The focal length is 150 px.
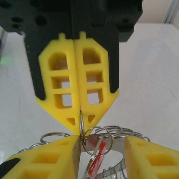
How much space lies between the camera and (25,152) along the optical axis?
7.1 cm

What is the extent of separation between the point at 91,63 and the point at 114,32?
0.025 metres

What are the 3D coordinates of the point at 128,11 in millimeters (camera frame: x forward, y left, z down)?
(104, -28, -55)

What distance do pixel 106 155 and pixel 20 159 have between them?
0.212m

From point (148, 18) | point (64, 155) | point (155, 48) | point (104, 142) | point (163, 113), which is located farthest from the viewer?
point (148, 18)

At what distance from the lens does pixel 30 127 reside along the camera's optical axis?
27.7 centimetres

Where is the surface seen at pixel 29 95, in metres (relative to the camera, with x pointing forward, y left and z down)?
(0.327, 0.125, 0.013)

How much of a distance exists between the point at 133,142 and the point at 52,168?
42 millimetres

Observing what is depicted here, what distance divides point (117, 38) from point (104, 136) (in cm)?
7.0

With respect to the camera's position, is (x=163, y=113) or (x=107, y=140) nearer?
(x=107, y=140)

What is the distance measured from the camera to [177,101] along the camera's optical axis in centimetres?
35.3

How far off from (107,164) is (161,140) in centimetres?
11.6

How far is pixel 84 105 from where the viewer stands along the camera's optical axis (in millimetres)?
95

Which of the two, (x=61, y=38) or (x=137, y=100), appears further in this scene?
(x=137, y=100)

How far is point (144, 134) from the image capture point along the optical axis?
285 millimetres

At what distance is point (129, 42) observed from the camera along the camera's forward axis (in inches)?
20.99

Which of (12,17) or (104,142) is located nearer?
(12,17)

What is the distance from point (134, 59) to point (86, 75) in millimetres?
407

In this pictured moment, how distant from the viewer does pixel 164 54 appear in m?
0.502

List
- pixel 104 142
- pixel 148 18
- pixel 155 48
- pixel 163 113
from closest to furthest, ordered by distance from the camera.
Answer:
pixel 104 142 → pixel 163 113 → pixel 155 48 → pixel 148 18

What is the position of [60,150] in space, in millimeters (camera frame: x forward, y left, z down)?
(72, 14, 28)

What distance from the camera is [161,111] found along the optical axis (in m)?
0.327

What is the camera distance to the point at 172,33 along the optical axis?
0.634 meters
